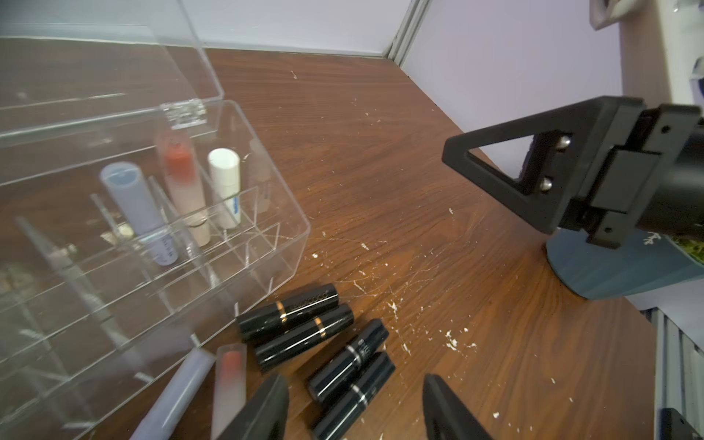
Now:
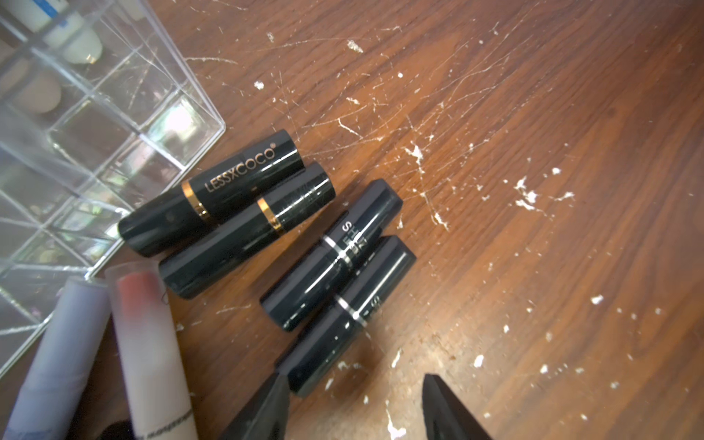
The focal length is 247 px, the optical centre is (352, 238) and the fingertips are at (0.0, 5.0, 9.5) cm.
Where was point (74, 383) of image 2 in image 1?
[174, 425]
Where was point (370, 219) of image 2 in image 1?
[374, 339]
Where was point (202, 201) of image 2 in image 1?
[286, 313]
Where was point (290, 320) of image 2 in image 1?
[324, 395]
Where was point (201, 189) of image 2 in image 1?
[287, 306]
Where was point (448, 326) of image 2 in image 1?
[411, 421]
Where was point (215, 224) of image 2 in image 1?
[285, 329]
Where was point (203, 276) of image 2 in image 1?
[278, 357]
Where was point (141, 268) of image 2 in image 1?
[238, 349]
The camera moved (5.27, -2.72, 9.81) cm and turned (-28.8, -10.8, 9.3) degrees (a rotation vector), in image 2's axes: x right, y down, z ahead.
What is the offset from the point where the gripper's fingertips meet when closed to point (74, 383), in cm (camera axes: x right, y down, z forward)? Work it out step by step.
Same point in image 1: (174, 425)
Lens distortion: small
With the camera's turn undone = (174, 425) rotated by (28.8, 10.8, -9.3) degrees = (278, 281)
Parallax in x = 278 - 74 = 204 px
Pixels from centre = 278 - 352 = -74 px
Depth = (focal length · move right - pixels from centre · move ahead) / parallax = (247 · 5.27 - (-74) · 9.81) / 204 = (1301.69 - (-725.94)) / 204 = 2027.63 / 204 = 9.9 cm
Right of the camera ≈ -11.2 cm
Down from the camera ≈ 5.4 cm
From the fingertips = (right, down, depth) - fingertips = (-11.2, 5.4, 9.9) - (0.0, 5.0, 9.5) = (-11.2, 0.4, 0.4) cm
If I closed now, would that point be between the fingertips? no
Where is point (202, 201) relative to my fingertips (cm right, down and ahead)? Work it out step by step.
Same point in image 1: (286, 313)
Lens distortion: small
With the camera's turn undone = (286, 313) rotated by (28.8, 10.8, -9.3) degrees = (338, 191)
Parallax in x = 338 - 202 = 136 px
Pixels from centre = 338 - 352 = -14 px
Depth = (focal length · move right - pixels from centre · move ahead) / parallax = (247 · 5.27 - (-14) · 9.81) / 136 = (1301.69 - (-137.34)) / 136 = 1439.03 / 136 = 10.6 cm
Right of the camera = (x - centre x) · depth / focal length = (202 - 352) · 10.6 / 247 = -6.4 cm
Down from the camera = (y - centre y) · depth / focal length = (201 - 238) · 10.6 / 247 = -1.6 cm
From the fingertips = (right, down, depth) - fingertips = (-6.4, -1.6, 10.6) - (0.0, 5.0, 9.5) = (-6.4, -6.6, 1.1) cm
If I closed now, would that point be between the fingertips? no
